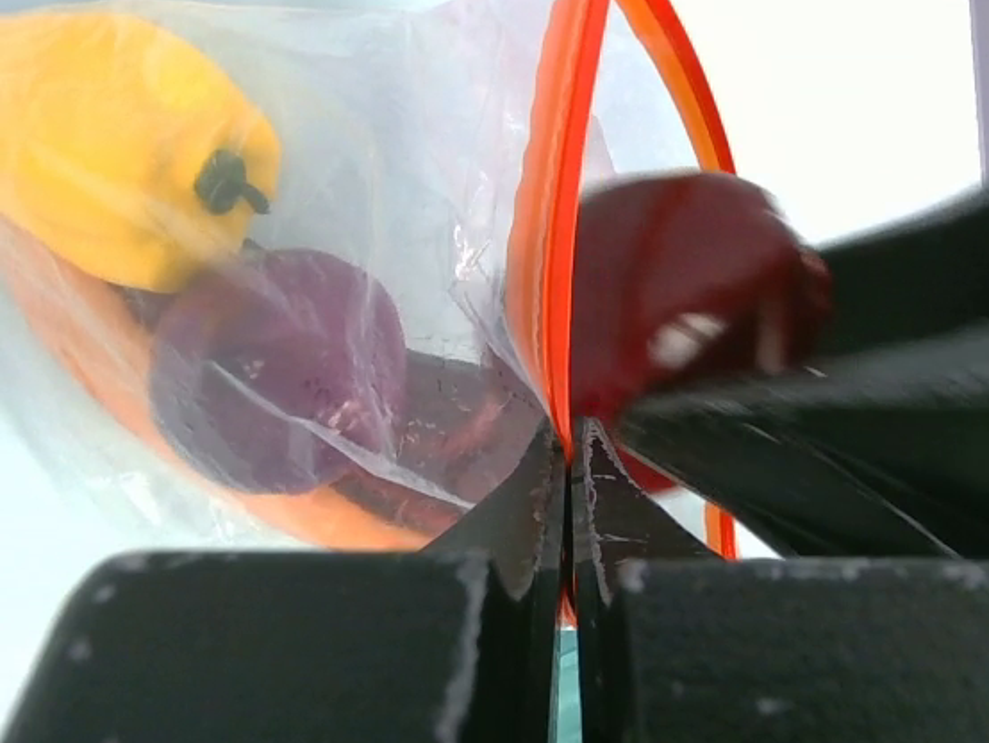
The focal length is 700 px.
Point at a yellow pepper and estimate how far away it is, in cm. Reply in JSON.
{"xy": [140, 161], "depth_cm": 25.9}
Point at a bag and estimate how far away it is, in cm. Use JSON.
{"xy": [288, 224], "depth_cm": 29.7}
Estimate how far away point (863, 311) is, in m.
0.191
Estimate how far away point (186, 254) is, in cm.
26.7
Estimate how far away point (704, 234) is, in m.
0.160
